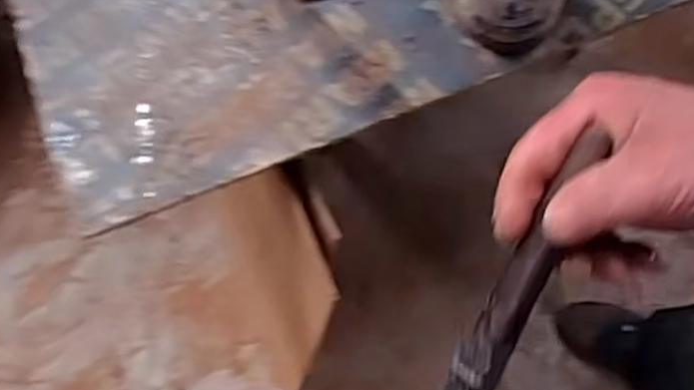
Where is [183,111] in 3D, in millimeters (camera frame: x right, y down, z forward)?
(-125, -66, 621)

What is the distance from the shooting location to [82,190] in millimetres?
596

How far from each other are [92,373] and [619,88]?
3.958ft

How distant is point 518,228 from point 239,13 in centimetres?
39.3

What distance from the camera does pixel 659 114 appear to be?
305 millimetres

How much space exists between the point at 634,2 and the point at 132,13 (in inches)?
16.04

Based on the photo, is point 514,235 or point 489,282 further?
point 489,282

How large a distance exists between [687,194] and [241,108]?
15.48 inches

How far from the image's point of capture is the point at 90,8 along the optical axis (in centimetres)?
65.2

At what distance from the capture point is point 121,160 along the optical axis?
621mm

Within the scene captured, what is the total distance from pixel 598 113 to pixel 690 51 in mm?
1176

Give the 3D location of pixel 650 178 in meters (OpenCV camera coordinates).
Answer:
(0.119, -0.006, 0.295)

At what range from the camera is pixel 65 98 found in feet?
2.06

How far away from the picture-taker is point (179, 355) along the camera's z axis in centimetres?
133.0

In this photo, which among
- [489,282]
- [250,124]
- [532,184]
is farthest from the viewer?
[489,282]

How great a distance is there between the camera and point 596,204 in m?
0.29

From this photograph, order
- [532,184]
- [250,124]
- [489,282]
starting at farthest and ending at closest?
1. [489,282]
2. [250,124]
3. [532,184]

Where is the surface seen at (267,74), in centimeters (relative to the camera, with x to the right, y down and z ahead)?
(-6.2, -9.6, 62.2)

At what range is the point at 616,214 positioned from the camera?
11.51 inches

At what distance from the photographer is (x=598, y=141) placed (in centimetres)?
30.5

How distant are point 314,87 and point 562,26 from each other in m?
0.20

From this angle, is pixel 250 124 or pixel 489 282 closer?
pixel 250 124

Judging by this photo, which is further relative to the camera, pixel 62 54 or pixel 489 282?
pixel 489 282
